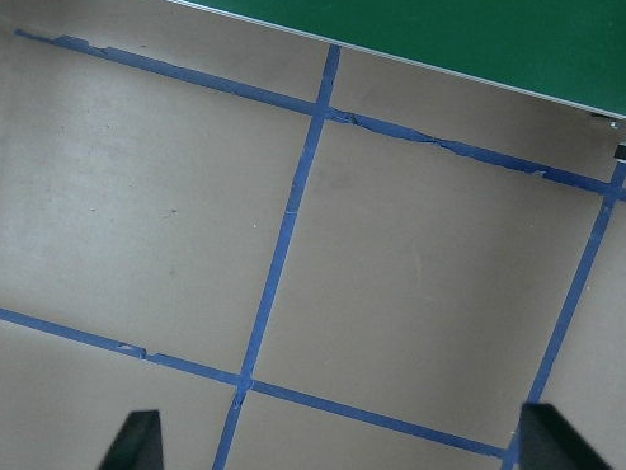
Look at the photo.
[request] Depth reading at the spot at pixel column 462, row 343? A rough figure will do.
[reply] 50 cm
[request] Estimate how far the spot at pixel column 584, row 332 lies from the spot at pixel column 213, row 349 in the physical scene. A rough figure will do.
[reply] 31 cm
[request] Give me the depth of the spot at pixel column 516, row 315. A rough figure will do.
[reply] 50 cm
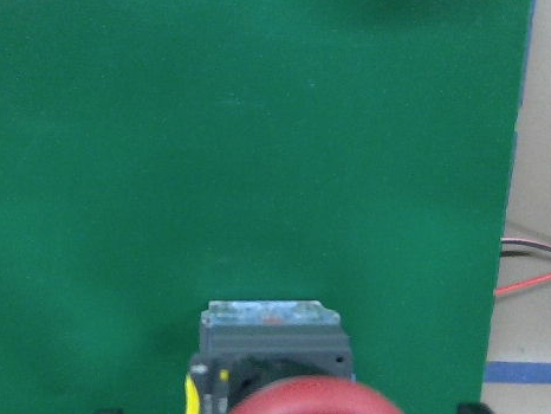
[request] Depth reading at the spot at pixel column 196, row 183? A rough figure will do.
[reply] 15 cm
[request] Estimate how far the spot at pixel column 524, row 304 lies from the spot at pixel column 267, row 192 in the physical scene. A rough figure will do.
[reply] 16 cm
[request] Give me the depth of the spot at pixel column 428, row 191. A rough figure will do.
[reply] 16 cm
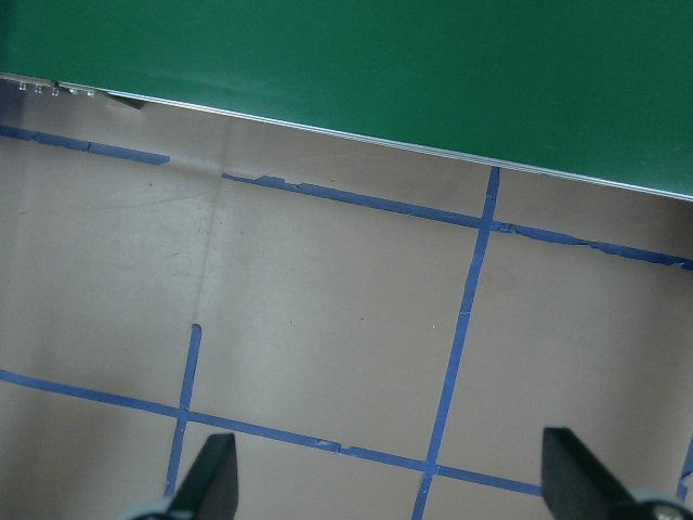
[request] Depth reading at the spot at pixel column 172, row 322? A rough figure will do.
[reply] 49 cm
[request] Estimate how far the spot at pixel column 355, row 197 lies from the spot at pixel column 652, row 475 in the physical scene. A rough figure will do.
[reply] 39 cm
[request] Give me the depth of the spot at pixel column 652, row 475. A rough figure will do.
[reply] 48 cm
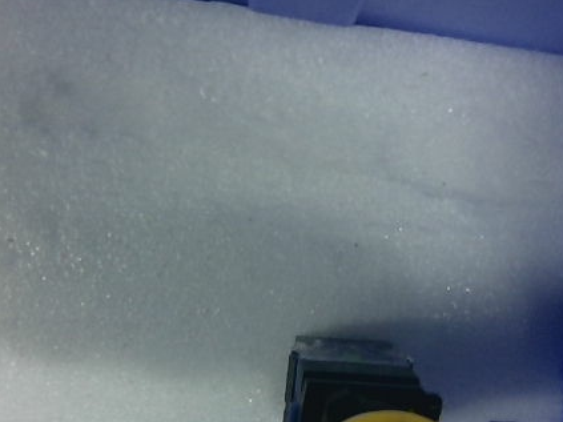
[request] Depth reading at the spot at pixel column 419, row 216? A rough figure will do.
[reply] 20 cm
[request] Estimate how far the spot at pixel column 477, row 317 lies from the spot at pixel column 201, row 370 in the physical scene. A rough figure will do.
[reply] 9 cm
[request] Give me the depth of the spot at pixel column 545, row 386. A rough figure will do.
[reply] 20 cm
